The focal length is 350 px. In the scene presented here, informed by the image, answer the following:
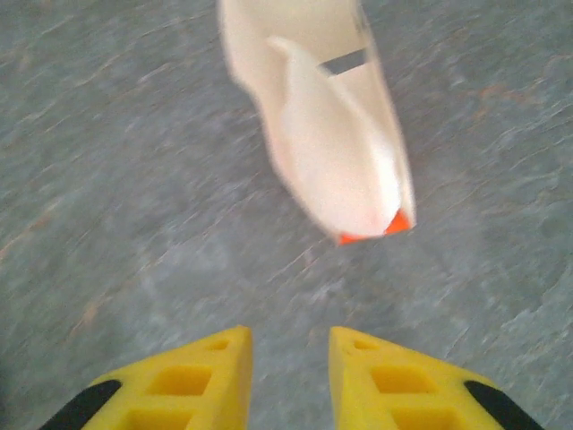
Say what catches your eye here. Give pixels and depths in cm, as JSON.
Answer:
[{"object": "white coffee filter pack", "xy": [332, 134], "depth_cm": 16.7}]

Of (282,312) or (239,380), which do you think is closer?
(239,380)

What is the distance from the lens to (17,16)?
14.03 inches

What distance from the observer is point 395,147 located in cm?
18.0

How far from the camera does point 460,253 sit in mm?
242

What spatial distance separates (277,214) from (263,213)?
12 millimetres

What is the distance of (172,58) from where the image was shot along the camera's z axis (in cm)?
31.1

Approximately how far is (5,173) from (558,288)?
1.547 ft

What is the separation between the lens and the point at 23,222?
0.324 m

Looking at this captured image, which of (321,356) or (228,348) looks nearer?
(228,348)

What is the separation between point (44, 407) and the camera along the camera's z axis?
0.972 feet

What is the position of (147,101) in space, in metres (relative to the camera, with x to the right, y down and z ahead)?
(-0.128, -0.099, 0.311)

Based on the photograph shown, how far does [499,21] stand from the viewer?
255 millimetres

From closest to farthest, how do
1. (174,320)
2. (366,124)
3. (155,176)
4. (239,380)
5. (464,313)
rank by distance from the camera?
(239,380) < (366,124) < (464,313) < (174,320) < (155,176)

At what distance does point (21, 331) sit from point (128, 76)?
9.80 inches

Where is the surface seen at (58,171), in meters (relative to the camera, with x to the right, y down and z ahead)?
(-0.215, -0.038, 0.322)

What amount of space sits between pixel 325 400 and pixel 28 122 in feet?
1.209

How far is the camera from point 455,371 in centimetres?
6.7
